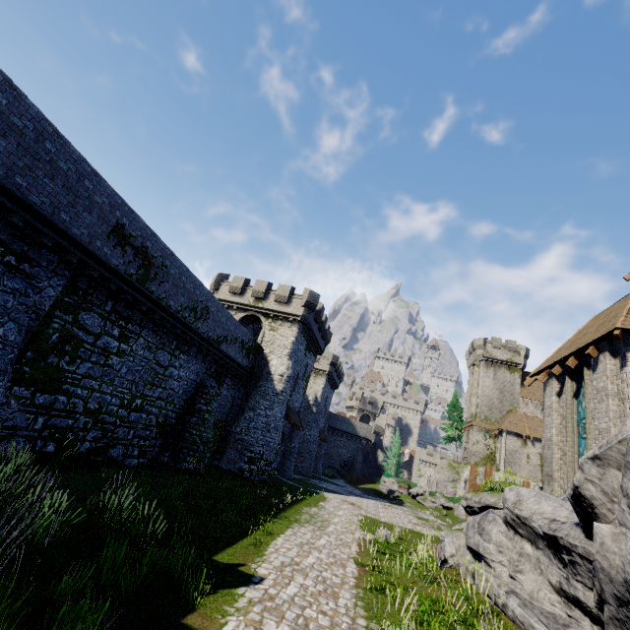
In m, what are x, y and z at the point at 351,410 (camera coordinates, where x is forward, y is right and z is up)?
(68.88, 8.07, -20.99)

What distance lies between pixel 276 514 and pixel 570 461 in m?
13.0

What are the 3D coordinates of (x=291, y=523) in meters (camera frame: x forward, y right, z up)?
(14.38, -1.06, -9.50)

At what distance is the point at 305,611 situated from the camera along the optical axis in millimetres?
7133

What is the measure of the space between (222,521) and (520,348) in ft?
177

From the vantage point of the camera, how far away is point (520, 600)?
8.59 meters

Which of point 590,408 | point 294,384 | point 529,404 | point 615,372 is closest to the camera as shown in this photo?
point 615,372

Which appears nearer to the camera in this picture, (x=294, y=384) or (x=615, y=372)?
(x=615, y=372)

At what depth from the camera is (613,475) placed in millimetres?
7156

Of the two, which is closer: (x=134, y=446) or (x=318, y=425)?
(x=134, y=446)

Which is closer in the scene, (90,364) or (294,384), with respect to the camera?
(90,364)

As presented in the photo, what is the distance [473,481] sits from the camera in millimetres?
19656

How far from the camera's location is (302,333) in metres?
30.4

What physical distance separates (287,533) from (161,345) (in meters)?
11.1

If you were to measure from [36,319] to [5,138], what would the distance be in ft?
18.5

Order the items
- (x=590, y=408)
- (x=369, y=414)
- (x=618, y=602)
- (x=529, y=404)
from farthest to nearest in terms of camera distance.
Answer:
(x=369, y=414) > (x=529, y=404) > (x=590, y=408) > (x=618, y=602)

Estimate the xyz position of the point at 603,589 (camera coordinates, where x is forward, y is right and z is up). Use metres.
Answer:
(6.81, 6.24, -5.93)

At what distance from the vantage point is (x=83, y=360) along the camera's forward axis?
13.0 meters

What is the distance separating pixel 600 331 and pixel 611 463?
7.45m

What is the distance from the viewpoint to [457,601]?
9500 mm

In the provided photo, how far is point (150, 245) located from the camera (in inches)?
570

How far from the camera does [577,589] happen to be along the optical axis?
25.9ft

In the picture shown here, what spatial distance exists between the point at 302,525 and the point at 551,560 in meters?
9.65
